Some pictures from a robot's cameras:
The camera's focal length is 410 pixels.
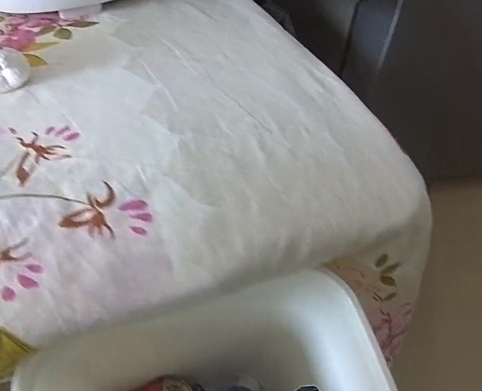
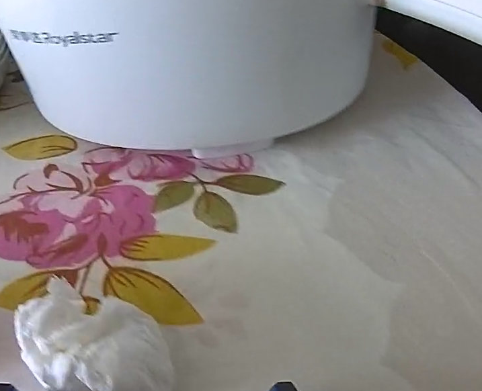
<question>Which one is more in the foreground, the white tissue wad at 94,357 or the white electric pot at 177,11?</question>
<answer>white tissue wad</answer>
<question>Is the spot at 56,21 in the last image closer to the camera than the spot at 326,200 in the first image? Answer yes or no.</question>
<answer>yes</answer>
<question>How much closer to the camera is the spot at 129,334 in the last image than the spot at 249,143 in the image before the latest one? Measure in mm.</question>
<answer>154</answer>
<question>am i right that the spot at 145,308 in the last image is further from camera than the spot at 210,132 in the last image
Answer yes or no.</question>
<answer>no</answer>
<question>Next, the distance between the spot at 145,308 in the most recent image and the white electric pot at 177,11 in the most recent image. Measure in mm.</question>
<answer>113</answer>
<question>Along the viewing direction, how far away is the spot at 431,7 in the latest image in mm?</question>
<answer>153</answer>
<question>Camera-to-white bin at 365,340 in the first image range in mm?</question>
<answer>243</answer>
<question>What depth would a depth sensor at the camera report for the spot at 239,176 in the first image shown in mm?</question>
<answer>246</answer>
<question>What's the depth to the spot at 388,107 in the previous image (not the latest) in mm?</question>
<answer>486</answer>
